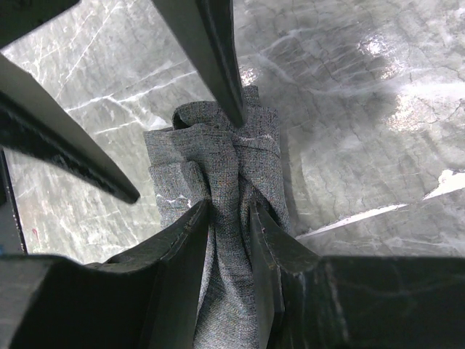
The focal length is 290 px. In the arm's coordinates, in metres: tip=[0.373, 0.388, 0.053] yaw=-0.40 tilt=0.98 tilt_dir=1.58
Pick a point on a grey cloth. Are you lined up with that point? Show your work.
Grey cloth: pixel (202, 158)
Where the gripper would land if lowered straight down: (227, 208)
Error right in the picture: about -0.010 m
Error up in the picture: about 0.026 m
Picture right, in the arm's axes = (cos(yaw), sin(yaw)) = (cos(-0.40), sin(-0.40)) = (0.921, -0.389)
Picture up, in the arm's axes = (-sin(yaw), cos(yaw)) = (0.389, 0.921)
Move = error right * picture right + error up * picture up = -0.010 * (0.921, -0.389) + 0.026 * (0.389, 0.921) = (0.001, 0.028) m
Goal = tip + move = (0.373, 0.388) + (0.001, 0.028) = (0.374, 0.416) m
Distance to move = sqrt(0.001^2 + 0.028^2) = 0.028 m
Lined up (within 0.02 m)? 0.028 >= 0.02, so no
